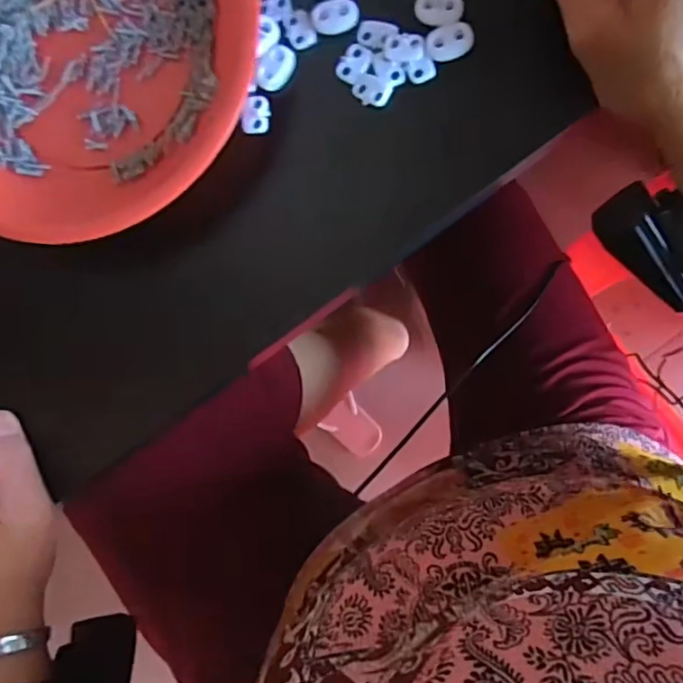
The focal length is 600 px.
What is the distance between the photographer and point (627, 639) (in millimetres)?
173

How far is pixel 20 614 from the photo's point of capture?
307 millimetres

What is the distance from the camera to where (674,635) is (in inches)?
6.64

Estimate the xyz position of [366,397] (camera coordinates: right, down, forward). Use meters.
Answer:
(0.045, 0.099, 1.032)

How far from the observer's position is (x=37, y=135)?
338 mm

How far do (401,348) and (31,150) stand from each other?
49.2 centimetres

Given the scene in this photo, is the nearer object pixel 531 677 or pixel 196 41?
pixel 531 677

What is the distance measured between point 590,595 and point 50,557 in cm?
27.2

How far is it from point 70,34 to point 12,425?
0.680 feet

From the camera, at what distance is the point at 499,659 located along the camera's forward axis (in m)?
0.19

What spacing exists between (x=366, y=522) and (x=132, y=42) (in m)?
0.30

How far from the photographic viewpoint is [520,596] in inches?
8.18

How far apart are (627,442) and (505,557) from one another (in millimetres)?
205

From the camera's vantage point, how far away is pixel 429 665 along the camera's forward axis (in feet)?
0.67

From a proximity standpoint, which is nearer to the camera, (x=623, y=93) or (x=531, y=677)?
(x=531, y=677)

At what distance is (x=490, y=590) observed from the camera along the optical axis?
0.761ft

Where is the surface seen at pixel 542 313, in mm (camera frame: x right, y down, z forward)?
(175, -24, 508)

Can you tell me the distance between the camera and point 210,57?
0.32m

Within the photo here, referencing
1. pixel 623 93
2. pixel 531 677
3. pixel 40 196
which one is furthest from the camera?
pixel 40 196

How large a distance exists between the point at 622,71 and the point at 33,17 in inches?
11.77

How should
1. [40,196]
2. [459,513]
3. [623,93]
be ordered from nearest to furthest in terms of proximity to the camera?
[623,93]
[459,513]
[40,196]

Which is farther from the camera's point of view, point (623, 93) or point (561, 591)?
point (623, 93)

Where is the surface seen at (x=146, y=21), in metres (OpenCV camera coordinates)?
(-0.099, -0.164, 0.326)
